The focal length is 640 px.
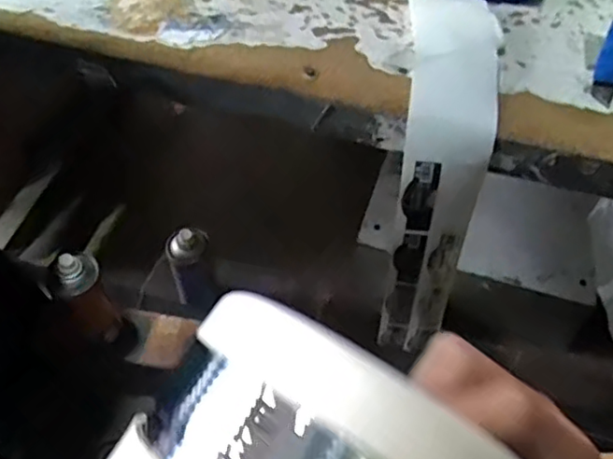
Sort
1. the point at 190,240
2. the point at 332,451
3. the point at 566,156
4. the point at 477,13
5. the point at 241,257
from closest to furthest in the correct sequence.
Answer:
the point at 332,451 → the point at 566,156 → the point at 477,13 → the point at 190,240 → the point at 241,257

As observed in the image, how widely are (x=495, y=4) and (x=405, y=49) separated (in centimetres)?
11.2

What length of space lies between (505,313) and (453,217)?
0.528 meters

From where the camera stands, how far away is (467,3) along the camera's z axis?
1.867 ft

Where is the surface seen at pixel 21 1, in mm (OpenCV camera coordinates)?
(-250, -200, 579)

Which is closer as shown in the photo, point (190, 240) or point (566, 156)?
point (566, 156)

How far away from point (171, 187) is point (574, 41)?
841mm

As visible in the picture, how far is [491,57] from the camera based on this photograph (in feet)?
1.730

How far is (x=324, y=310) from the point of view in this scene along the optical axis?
1.035m

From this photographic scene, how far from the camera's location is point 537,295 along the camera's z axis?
3.249ft

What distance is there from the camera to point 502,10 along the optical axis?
22.75 inches

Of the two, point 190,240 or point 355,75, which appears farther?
point 190,240

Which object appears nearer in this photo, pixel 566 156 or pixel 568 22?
pixel 566 156

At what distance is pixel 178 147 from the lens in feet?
3.915

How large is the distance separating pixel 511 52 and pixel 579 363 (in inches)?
25.79

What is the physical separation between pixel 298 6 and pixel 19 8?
24.3cm

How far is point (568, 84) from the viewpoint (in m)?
0.530

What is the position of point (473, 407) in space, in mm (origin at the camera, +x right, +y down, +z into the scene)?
(59, 63, 221)

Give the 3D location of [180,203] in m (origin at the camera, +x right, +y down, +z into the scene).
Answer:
(-0.242, -0.049, 1.246)

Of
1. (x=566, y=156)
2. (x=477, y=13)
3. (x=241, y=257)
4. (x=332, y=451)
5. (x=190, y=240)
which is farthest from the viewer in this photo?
(x=241, y=257)

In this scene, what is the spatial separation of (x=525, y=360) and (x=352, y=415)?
0.918 meters

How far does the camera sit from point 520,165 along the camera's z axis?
521 millimetres

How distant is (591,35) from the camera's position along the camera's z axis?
56.7 cm
